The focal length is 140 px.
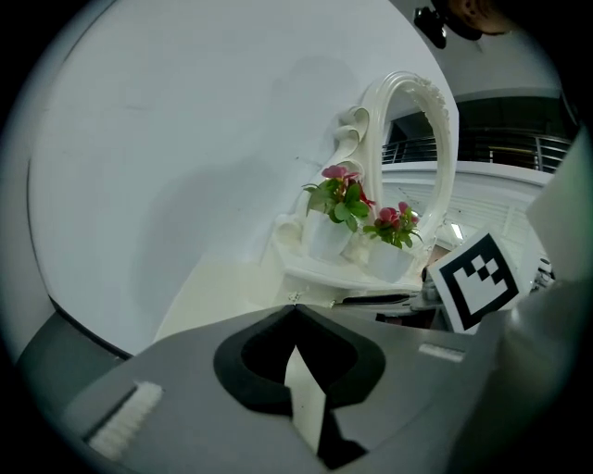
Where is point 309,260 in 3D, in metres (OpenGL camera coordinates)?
(0.018, -0.034, -0.194)

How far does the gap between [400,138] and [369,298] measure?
4127mm

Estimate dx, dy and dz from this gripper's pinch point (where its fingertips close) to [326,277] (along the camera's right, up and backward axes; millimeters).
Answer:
(28, 4, -54)

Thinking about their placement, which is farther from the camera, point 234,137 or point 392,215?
point 392,215

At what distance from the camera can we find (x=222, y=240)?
25.4 cm

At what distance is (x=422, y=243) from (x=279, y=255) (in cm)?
56.6

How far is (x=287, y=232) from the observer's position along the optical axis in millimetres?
253

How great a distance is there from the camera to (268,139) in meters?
0.224

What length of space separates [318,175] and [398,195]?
12.034 feet

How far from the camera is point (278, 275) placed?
0.173 m

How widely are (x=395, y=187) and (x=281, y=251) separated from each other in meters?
3.663

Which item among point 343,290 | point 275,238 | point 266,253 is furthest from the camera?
point 266,253

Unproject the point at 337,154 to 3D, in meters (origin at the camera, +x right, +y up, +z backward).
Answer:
(0.083, 0.169, -0.255)

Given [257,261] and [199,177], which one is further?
[257,261]

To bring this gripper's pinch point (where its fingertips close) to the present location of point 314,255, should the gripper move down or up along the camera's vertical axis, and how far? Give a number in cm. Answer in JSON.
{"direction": "up", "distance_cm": 2.6}

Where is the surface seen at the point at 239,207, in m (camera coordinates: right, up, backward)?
(-0.107, 0.054, -0.247)

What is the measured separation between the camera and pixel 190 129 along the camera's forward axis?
173 millimetres

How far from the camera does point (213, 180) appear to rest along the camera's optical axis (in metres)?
0.217

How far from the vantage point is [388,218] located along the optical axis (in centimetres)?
24.0

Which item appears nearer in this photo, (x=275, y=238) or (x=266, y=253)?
(x=275, y=238)

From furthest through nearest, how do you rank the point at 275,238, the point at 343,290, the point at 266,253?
the point at 266,253 > the point at 275,238 > the point at 343,290

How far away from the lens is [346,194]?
0.164 metres

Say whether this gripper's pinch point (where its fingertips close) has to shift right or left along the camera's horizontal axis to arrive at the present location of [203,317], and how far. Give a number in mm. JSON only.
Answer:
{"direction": "left", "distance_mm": 125}

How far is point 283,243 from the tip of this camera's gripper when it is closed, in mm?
124

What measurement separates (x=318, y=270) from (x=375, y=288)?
0.380ft

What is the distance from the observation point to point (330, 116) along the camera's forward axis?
24.0cm

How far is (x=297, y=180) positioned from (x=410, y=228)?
0.234 m
